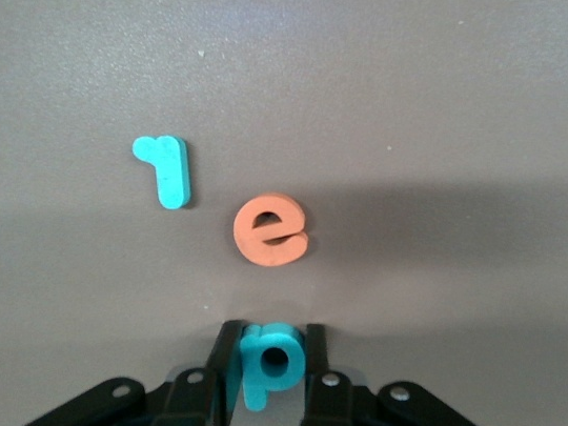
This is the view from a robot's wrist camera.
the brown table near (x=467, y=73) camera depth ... 5.3 inches
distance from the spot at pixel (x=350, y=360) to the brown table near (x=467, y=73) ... 4.5 inches
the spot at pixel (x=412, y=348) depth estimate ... 6.1 inches
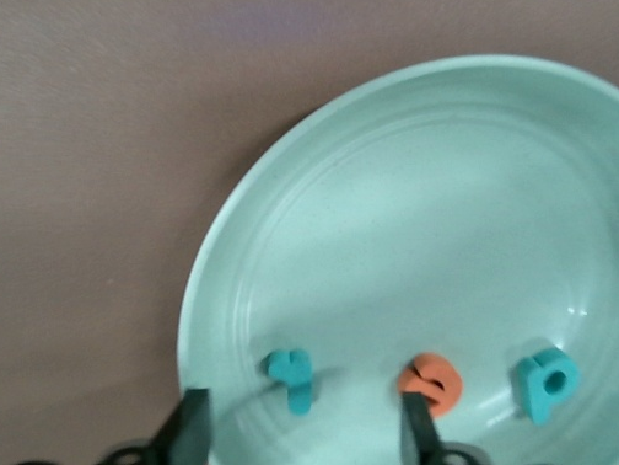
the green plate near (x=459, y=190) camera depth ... 6.7 inches
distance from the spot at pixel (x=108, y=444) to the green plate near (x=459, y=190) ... 6.6 inches
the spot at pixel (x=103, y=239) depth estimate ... 6.5 inches
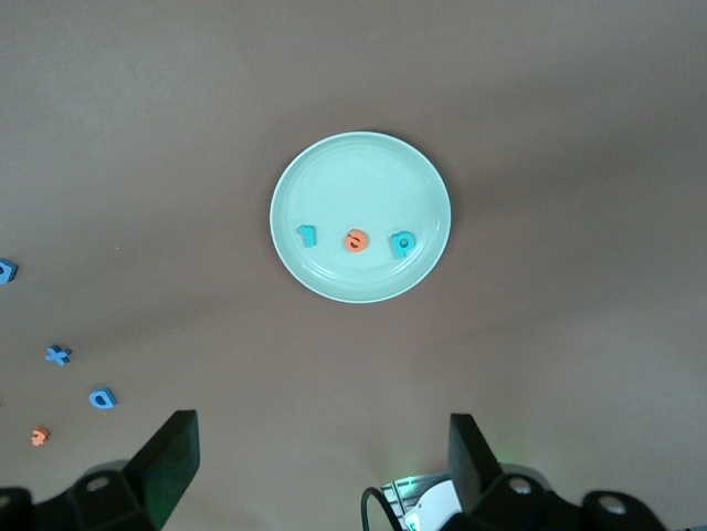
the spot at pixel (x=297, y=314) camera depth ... 21.5 inches
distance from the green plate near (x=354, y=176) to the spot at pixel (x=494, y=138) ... 6.1 inches
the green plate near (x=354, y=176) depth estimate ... 18.4 inches
